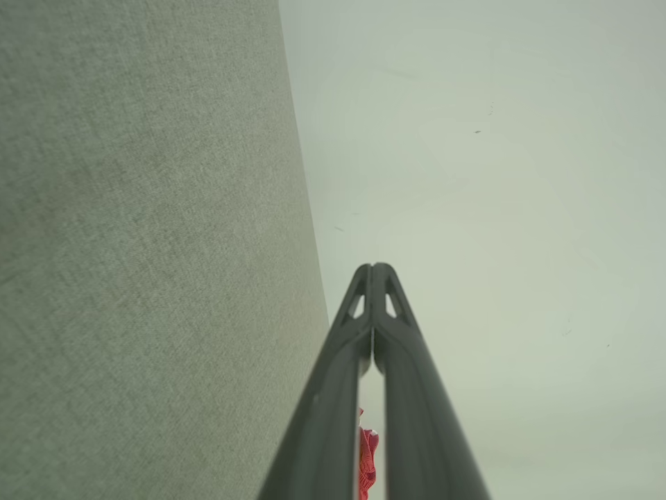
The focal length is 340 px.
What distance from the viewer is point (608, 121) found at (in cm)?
44.6

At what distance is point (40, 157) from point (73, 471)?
13.4 cm

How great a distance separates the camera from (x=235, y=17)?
317 mm

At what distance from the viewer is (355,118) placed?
52.0 centimetres

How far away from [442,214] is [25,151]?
1.675ft

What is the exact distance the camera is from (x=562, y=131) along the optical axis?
46.5 cm

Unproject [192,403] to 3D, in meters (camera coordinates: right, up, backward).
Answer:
(-0.094, -0.103, -0.230)

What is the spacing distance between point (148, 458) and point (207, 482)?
76 mm

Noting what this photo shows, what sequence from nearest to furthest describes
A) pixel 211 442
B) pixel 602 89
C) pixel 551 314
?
pixel 211 442, pixel 602 89, pixel 551 314

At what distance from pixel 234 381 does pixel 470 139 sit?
0.454 metres

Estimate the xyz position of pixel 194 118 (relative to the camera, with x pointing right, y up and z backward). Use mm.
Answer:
(-94, 90, -242)

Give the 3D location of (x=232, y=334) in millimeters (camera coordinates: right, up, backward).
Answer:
(-81, -69, -281)

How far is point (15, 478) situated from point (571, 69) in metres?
0.644

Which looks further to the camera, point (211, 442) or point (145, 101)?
point (211, 442)

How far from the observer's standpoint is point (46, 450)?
13.9 cm

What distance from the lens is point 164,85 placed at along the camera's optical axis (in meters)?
0.213

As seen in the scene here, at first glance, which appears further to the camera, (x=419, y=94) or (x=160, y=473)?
(x=419, y=94)

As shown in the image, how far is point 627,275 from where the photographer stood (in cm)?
52.3

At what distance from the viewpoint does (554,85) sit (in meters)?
0.447

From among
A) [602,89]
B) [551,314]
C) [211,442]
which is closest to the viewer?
[211,442]

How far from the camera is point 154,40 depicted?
0.204 metres

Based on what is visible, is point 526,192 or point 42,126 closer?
point 42,126

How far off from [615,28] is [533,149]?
0.179 metres
